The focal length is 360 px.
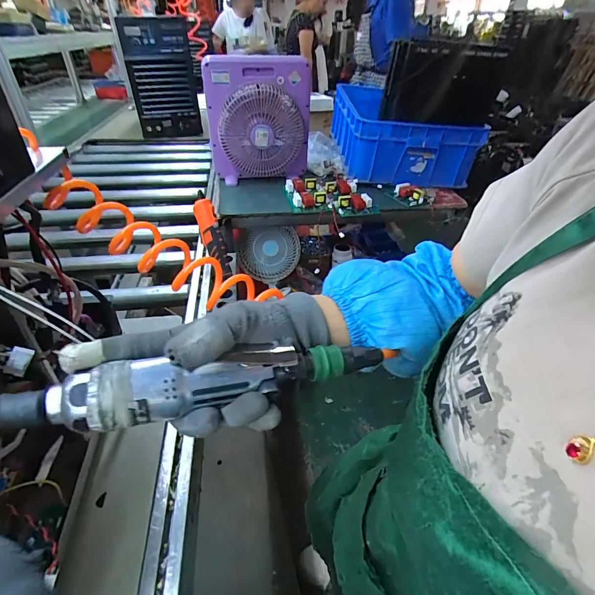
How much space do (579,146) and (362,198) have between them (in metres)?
0.86

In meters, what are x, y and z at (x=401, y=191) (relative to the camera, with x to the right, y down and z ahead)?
(0.325, -0.333, 1.113)

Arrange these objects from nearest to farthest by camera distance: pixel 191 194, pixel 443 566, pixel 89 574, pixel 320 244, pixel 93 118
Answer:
pixel 443 566 → pixel 89 574 → pixel 191 194 → pixel 320 244 → pixel 93 118

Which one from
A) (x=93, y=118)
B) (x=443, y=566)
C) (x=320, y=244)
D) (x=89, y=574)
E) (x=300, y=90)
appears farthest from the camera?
(x=93, y=118)

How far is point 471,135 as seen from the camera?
1.08 metres

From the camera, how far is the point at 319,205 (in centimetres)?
101.7

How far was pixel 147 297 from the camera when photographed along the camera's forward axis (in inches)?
30.26

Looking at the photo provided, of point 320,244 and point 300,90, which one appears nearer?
point 300,90

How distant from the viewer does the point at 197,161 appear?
4.655ft

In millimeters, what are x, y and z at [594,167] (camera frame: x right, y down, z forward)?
(166, -73, 199)

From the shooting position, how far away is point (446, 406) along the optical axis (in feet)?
0.76

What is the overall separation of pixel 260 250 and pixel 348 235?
21.51 inches

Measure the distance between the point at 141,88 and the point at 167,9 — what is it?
91.1cm

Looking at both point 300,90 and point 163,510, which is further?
point 300,90

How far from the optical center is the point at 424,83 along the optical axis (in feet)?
3.54

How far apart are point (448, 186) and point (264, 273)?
67.7 cm

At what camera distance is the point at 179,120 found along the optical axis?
1.53 metres

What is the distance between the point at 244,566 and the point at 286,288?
79.9 cm

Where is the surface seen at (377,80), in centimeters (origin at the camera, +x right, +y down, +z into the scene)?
(35.3, -96.2, 158.0)

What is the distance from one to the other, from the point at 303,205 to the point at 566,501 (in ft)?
3.05

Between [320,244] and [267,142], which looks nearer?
[267,142]

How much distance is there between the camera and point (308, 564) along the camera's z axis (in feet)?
3.11

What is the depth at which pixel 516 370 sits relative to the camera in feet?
0.65
